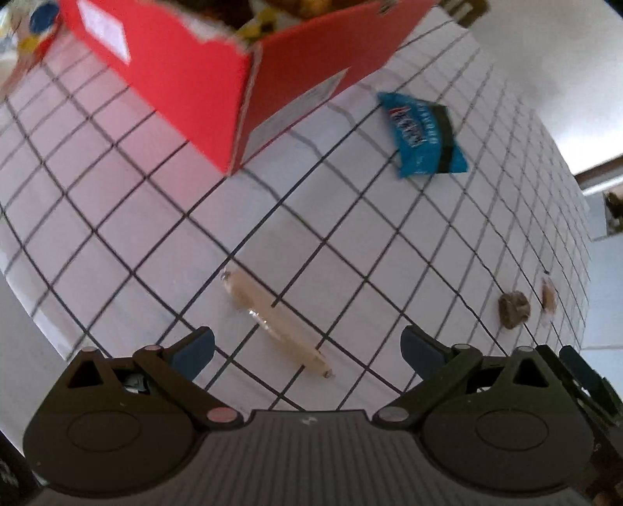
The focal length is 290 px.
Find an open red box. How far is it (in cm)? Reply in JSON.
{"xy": [218, 74], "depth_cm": 9.2}
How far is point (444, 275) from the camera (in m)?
0.217
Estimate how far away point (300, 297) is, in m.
0.176
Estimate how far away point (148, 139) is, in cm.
16.0
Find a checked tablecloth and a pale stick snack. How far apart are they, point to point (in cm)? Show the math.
Checked tablecloth: at (350, 241), depth ≈ 19.4 cm
Pale stick snack: at (272, 315), depth ≈ 16.7 cm
Gap in the image plane ≈ 6.6 cm
Depth gap = 19.4 − 16.7 = 2.7 cm
Total distance = √(gap in the image plane² + depth gap²) = √(6.6² + 2.7²) = 7.1 cm
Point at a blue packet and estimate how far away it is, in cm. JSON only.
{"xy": [424, 136], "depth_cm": 19.8}
